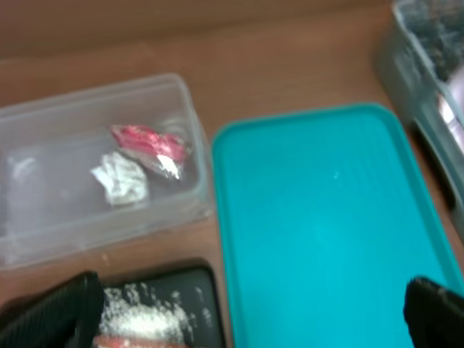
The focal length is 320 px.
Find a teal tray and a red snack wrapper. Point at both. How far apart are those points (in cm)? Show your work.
Teal tray: at (330, 230), depth ≈ 44.9 cm
Red snack wrapper: at (158, 149), depth ≈ 46.4 cm
Gap in the image plane ≈ 27.5 cm
Depth gap = 46.4 - 44.9 = 1.5 cm
Distance = √(gap in the image plane² + depth gap²) = √(27.5² + 1.5²) = 27.5 cm
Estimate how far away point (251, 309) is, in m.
0.409
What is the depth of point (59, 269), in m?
0.435
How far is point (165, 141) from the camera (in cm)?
46.5
